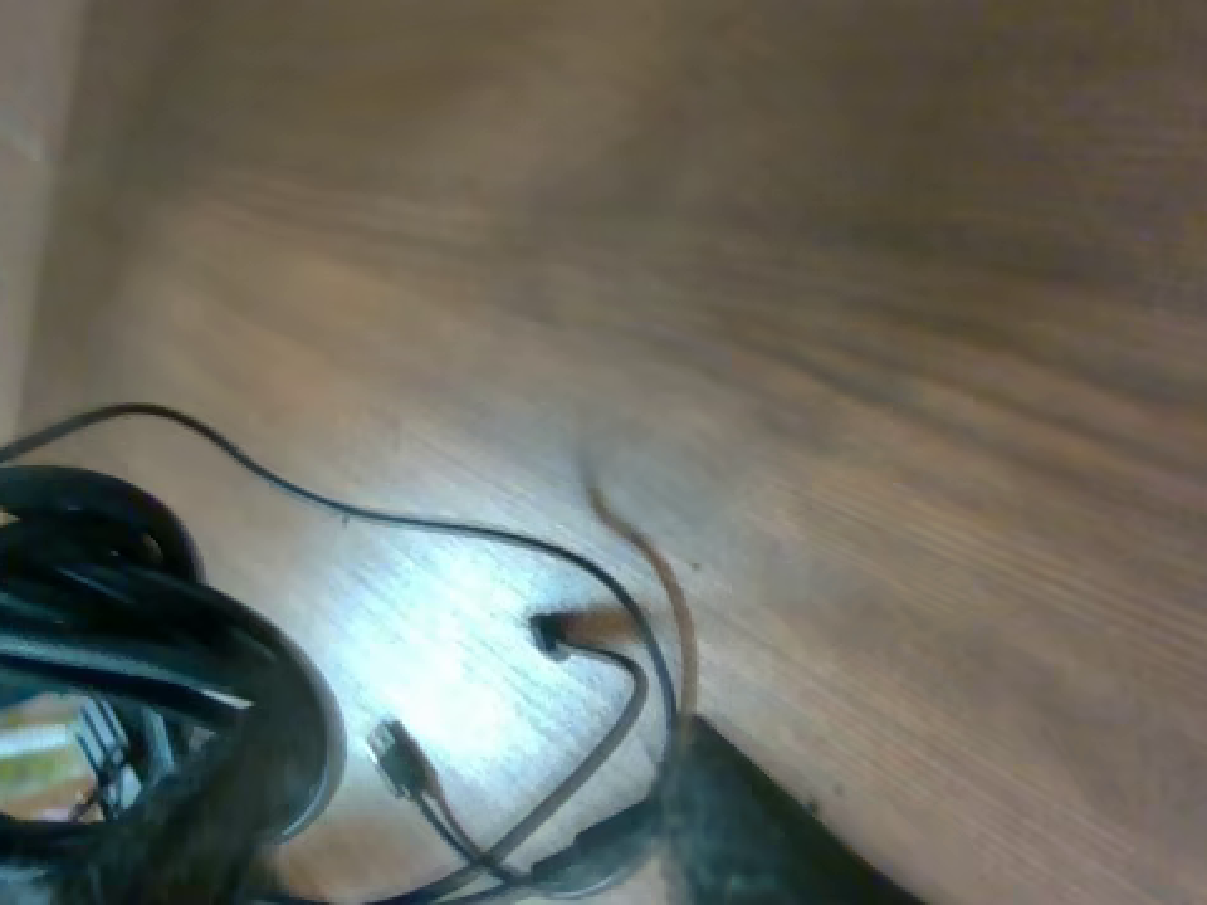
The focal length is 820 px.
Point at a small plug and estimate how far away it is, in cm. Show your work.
Location: (393, 745)
Opposite edges: (382, 725), (418, 797)
Apparent span = √((418 − 382)² + (797 − 725)²) = 80 px
True span ≈ 3.3 cm
Depth = focal length × true span ÷ apparent span = 820 × 3.3 ÷ 80 = 33.8 cm
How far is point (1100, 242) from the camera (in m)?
0.174
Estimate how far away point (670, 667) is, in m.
0.245
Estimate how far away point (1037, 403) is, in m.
0.181
